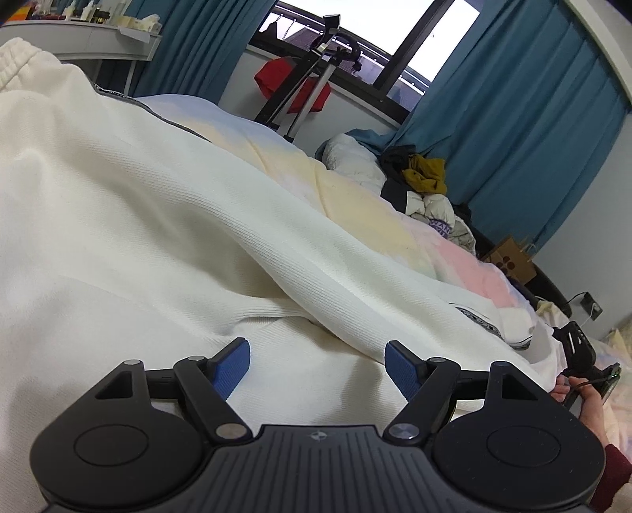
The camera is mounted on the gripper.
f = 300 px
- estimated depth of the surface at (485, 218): 1.69 meters
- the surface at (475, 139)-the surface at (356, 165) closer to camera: the surface at (356, 165)
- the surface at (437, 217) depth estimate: 1.17 meters
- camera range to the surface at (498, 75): 1.18 meters
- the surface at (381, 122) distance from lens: 1.48 meters
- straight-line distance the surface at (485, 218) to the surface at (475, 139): 0.54 meters
